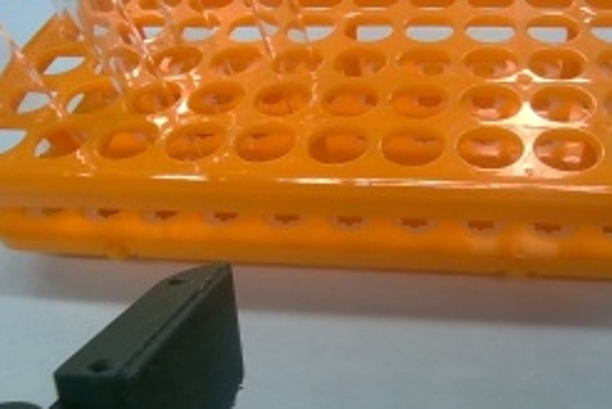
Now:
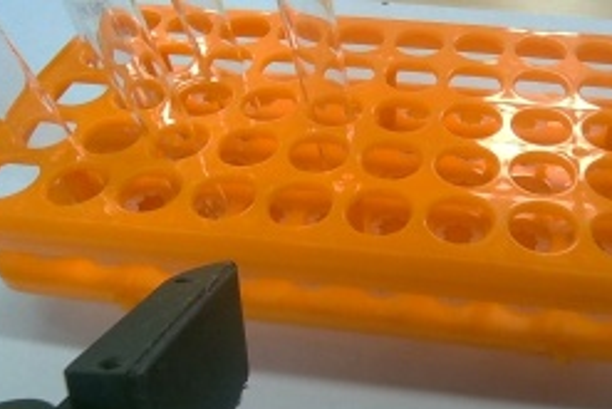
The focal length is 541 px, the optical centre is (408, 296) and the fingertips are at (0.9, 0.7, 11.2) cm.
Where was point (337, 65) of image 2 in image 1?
[298, 25]
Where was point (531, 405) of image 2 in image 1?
[496, 321]
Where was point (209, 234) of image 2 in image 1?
[183, 174]
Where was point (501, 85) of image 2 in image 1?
[453, 31]
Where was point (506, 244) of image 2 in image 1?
[457, 164]
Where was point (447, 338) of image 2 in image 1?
[413, 263]
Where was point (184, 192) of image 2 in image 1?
[159, 140]
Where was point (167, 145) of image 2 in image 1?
[142, 102]
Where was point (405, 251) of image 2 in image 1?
[362, 176]
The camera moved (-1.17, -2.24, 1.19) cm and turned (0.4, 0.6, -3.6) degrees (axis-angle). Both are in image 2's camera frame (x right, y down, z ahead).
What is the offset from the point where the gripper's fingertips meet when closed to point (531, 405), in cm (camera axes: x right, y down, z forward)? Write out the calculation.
In image 1: (496, 321)
Lens distortion: small
Without the rotation = (496, 321) rotated by (-0.4, -0.6, 3.6) degrees = (488, 330)
Disparity in y = 330 − 405 = -75 px
Pixels from centre = 330 − 296 = 34 px
Depth = (focal length × move down − pixels from centre × move ahead) / disparity = (541 × (-2.24) − 34 × 1.19) / (-75) = (-1211.84 − 40.46) / (-75) = -1252.3 / (-75) = 16.7 cm
Right of the camera = (x − centre x) × depth / focal length = (531 − 408) × 16.7 / 541 = 3.8 cm
Down from the camera = (y − centre y) × depth / focal length = (405 − 296) × 16.7 / 541 = 3.4 cm
Offset = (right, down, depth) − fingertips = (3.8, 3.4, 16.7) − (0.9, 0.7, 11.2) = (2.9, 2.7, 5.5) cm
Between the fingers? no
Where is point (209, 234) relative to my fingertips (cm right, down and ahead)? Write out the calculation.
In image 1: (183, 174)
Lens distortion: small
Without the rotation = (183, 174) rotated by (-0.4, -0.6, 3.6) degrees = (185, 163)
Disparity in y = 163 − 234 = -71 px
Pixels from centre = 163 − 296 = -133 px
Depth = (focal length × move down − pixels from centre × move ahead) / disparity = (541 × (-2.24) − (-133) × 1.19) / (-71) = (-1211.84 − (-158.27)) / (-71) = -1053.57 / (-71) = 14.8 cm
Right of the camera = (x − centre x) × depth / focal length = (209 − 408) × 14.8 / 541 = -5.4 cm
Down from the camera = (y − centre y) × depth / focal length = (234 − 296) × 14.8 / 541 = -1.7 cm
Offset = (right, down, depth) − fingertips = (-5.4, -1.7, 14.8) − (0.9, 0.7, 11.2) = (-6.3, -2.4, 3.6) cm
Between the fingers? no
